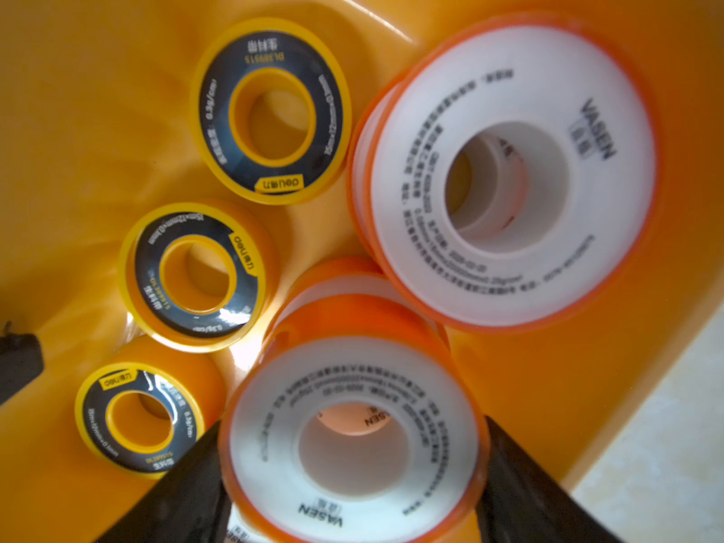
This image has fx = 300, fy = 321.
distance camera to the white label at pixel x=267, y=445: 9.1 cm.
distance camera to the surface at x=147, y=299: 12.0 cm.
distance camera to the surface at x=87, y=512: 12.2 cm.
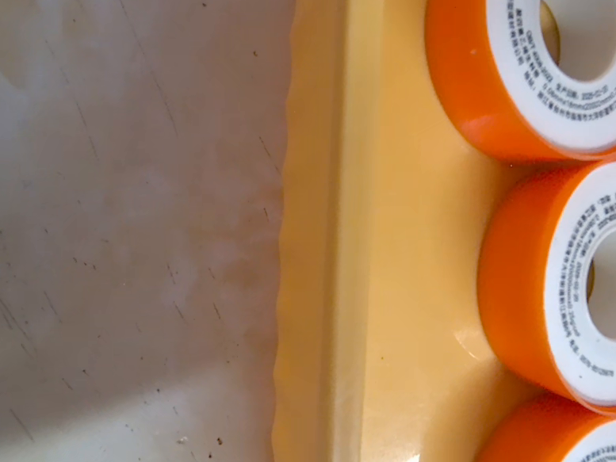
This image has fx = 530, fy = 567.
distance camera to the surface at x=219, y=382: 13.3 cm.
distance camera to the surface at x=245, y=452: 13.6 cm.
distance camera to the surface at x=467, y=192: 15.6 cm.
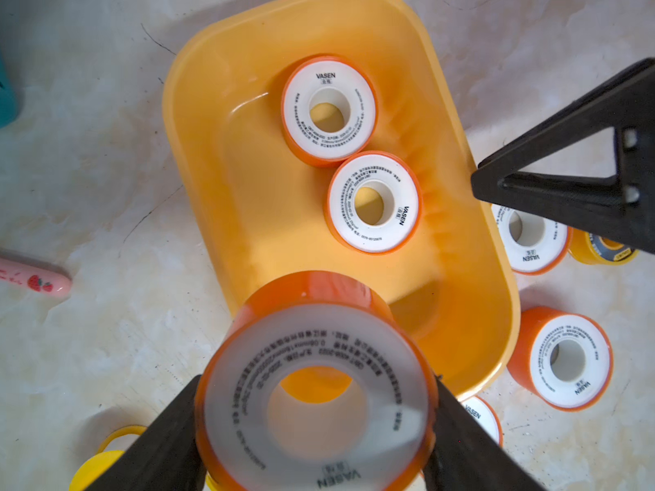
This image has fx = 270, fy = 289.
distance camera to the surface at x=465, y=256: 19.9 cm.
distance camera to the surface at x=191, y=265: 20.5 cm.
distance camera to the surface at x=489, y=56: 23.5 cm.
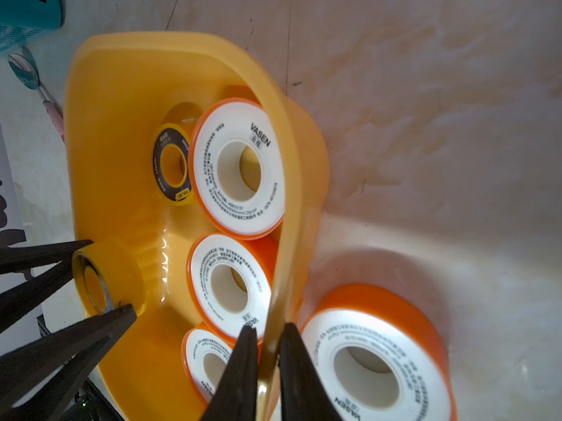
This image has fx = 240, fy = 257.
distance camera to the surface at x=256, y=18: 13.5 cm.
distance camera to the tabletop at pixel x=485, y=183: 10.1 cm.
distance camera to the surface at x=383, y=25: 10.6 cm.
